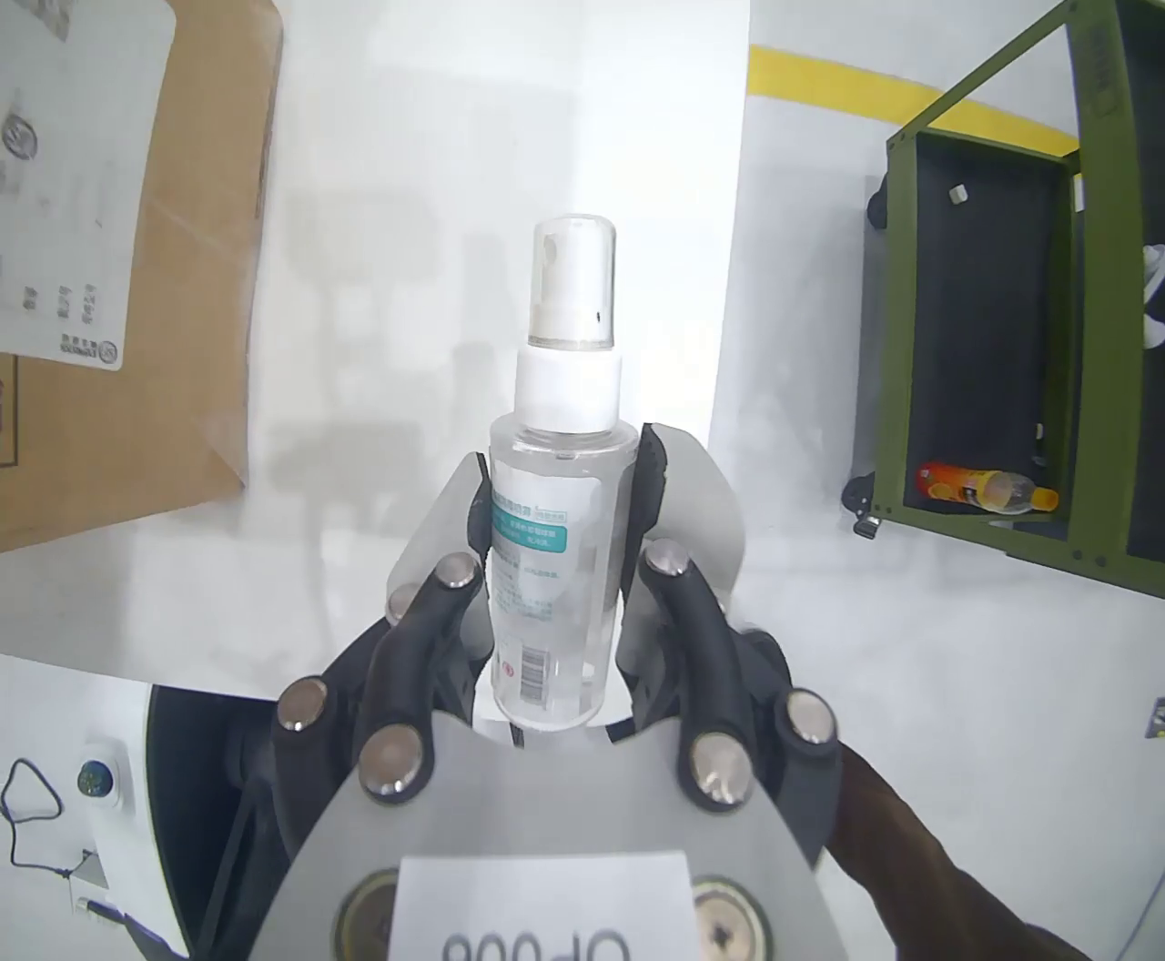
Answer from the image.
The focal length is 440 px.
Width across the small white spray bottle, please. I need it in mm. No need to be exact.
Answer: 34mm
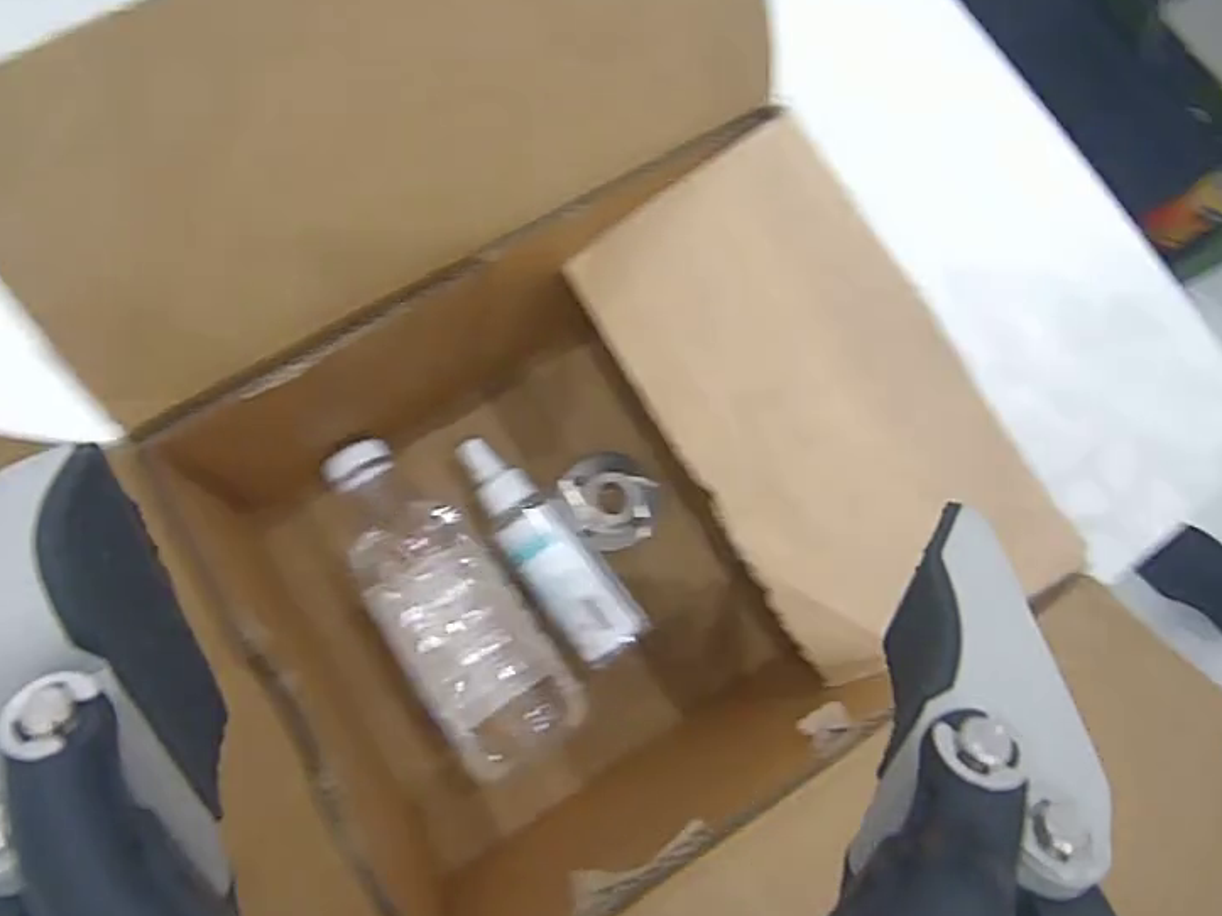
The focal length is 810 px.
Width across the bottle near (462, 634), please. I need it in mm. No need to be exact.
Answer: 67mm
